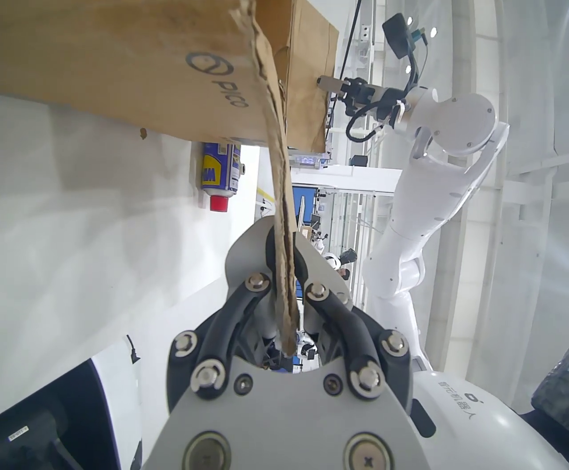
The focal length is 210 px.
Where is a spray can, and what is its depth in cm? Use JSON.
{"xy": [222, 170], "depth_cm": 37.7}
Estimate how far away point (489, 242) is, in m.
4.49
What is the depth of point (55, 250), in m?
0.16
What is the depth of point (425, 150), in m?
0.32
